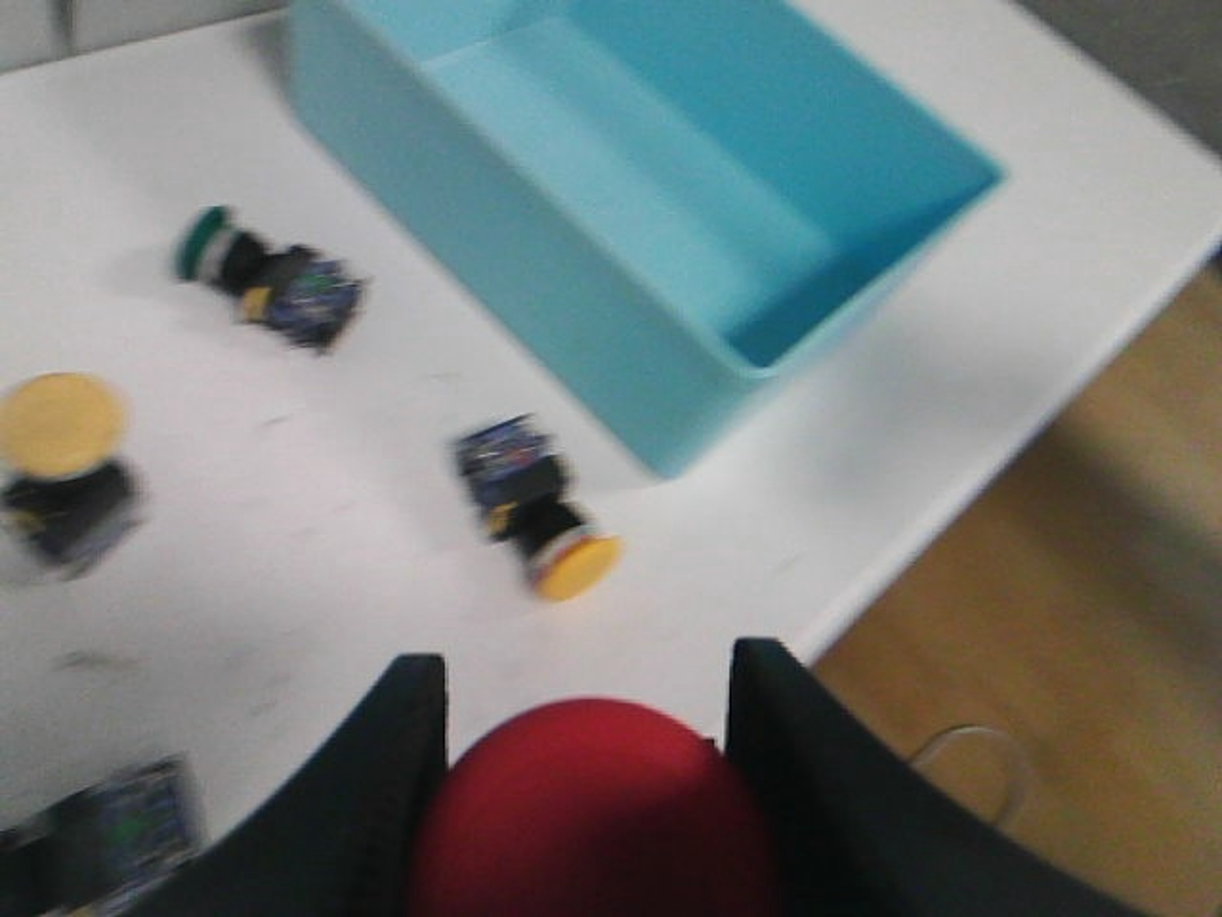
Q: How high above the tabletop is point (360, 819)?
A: 28.5 cm
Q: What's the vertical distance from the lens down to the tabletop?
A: 36.1 cm
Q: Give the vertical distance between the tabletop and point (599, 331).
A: 5.5 cm
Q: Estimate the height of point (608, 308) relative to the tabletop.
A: 7.2 cm
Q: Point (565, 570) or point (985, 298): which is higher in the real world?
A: point (565, 570)
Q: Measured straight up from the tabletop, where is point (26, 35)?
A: 2.3 cm
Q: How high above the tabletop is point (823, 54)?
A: 9.2 cm
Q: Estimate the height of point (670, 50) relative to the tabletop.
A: 3.3 cm
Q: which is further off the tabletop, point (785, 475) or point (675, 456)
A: point (675, 456)
